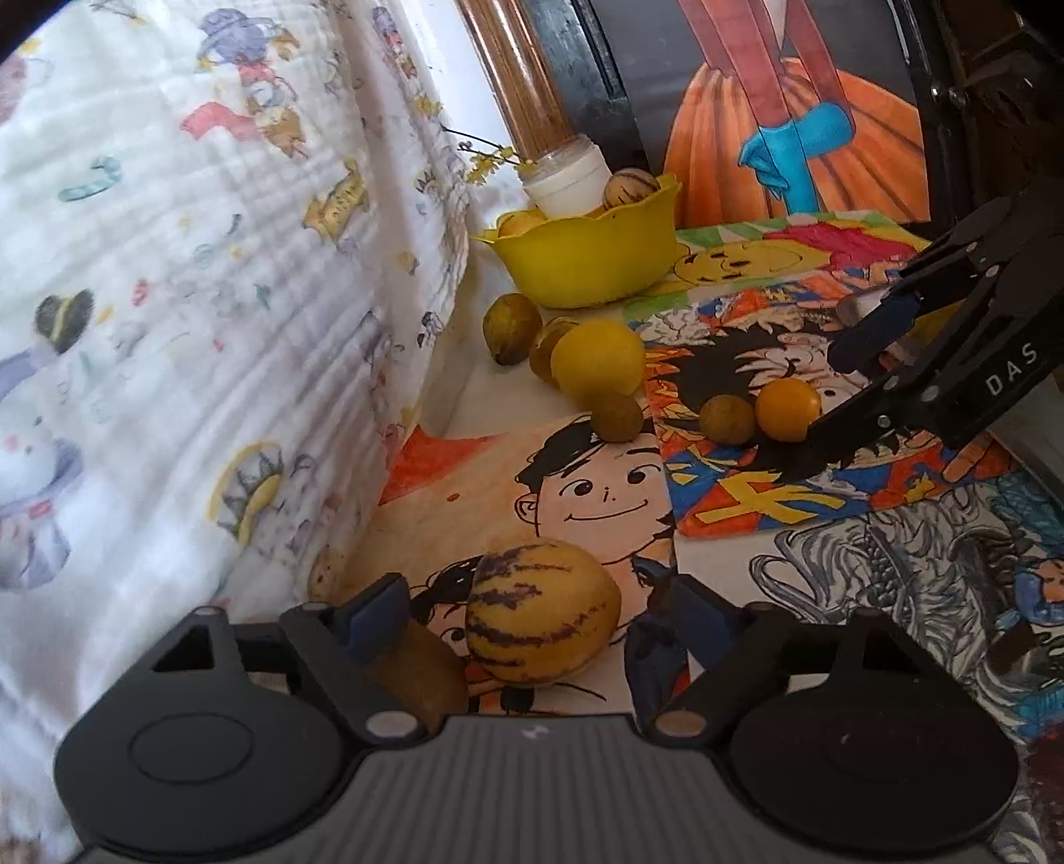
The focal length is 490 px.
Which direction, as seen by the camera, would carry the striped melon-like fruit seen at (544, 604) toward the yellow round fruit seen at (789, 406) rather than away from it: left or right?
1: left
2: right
2: right

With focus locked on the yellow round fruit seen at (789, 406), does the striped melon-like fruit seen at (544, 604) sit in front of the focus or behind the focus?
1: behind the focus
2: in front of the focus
2: in front of the focus

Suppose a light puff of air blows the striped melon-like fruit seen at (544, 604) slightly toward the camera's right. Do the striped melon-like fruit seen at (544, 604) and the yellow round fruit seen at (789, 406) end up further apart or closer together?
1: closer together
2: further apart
1: closer together

